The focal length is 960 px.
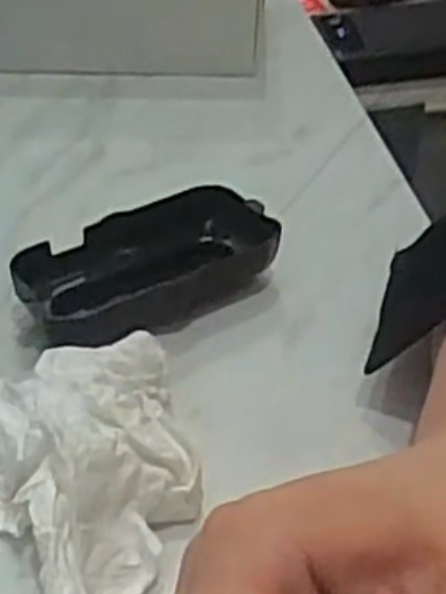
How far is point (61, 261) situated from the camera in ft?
1.30

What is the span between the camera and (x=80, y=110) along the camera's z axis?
0.53 m

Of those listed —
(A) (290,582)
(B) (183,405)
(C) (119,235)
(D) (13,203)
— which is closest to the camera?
(A) (290,582)

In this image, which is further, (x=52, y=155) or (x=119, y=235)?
(x=52, y=155)

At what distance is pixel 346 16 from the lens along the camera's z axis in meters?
0.72

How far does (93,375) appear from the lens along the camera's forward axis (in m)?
0.32

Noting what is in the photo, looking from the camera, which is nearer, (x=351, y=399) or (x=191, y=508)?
(x=191, y=508)

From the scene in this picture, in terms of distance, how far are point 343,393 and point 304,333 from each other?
0.122 ft

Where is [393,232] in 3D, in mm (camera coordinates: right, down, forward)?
(76, -29, 445)

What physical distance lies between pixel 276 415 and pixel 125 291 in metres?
0.09

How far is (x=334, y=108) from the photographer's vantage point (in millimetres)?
535

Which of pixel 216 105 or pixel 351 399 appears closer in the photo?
pixel 351 399

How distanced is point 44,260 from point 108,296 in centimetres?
3.2

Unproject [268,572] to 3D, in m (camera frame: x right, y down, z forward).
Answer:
(0.009, 0.054, 0.183)

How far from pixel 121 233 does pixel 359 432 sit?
0.13 metres

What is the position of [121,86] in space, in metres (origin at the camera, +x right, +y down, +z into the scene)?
(-0.058, -0.118, 0.547)

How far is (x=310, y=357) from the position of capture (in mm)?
380

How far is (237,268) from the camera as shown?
0.40 m

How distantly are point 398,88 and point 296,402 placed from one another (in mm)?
388

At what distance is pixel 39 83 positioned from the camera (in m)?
0.55

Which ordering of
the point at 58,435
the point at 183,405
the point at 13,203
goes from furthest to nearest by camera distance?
the point at 13,203, the point at 183,405, the point at 58,435

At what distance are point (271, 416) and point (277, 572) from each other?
17.3 cm

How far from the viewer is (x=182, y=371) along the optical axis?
36.5 centimetres
